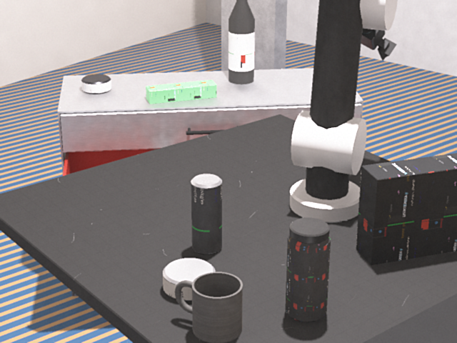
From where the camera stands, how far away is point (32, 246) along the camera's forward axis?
64.08 inches

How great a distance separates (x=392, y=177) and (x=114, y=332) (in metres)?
1.271

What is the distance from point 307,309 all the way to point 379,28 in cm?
55.0

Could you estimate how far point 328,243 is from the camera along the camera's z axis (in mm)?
1359

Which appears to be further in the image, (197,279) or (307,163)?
(307,163)

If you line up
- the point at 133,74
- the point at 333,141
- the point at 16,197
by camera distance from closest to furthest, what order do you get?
1. the point at 333,141
2. the point at 16,197
3. the point at 133,74

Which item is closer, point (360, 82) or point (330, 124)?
point (330, 124)

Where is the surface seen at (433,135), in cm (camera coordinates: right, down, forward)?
(86.8, -15.3, 389.3)

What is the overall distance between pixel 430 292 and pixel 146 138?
3.991 ft

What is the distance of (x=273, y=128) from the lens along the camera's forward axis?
2.141 m

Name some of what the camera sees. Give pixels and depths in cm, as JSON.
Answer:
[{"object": "mug", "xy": [214, 311], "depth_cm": 133.2}]

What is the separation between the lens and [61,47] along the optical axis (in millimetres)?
4701

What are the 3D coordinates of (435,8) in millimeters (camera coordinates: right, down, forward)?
(1034, -810, 4574)

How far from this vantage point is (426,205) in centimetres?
154.9

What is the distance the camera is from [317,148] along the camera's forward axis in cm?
166.8

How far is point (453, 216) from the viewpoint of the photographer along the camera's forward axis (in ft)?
5.174

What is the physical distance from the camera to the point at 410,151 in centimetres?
373.5

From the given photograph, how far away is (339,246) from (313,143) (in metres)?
0.192
